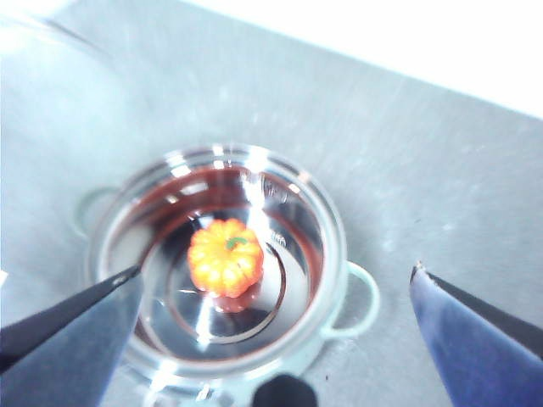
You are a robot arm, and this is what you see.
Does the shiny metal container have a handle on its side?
Yes, it does.
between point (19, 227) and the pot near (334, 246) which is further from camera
point (19, 227)
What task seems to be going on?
The gripper seems to be putting a small orange object into a metal pot or taking it out.
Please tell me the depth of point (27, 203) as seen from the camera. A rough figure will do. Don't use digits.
fifty-three centimetres
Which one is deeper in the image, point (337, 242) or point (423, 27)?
point (423, 27)
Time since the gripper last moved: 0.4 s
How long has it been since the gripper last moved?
It has been 0.4 seconds since the gripper last moved.
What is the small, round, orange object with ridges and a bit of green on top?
It looks like a small toy pumpkin.
